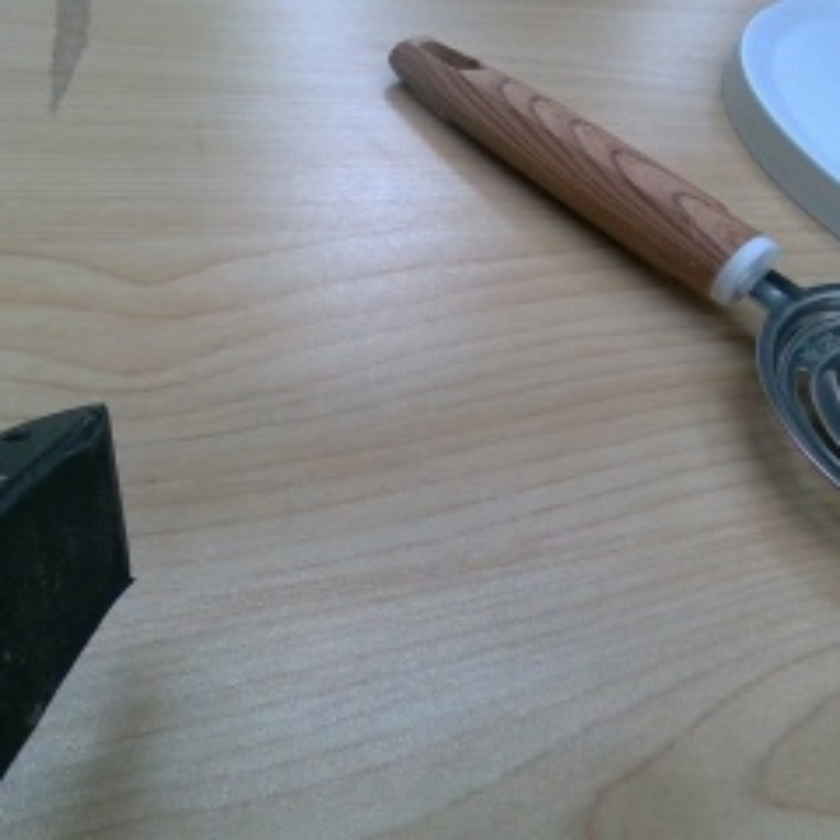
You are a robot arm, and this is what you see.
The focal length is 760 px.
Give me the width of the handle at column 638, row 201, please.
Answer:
Approximately 1.9 centimetres.
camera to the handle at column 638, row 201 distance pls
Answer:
Approximately 17.7 centimetres.
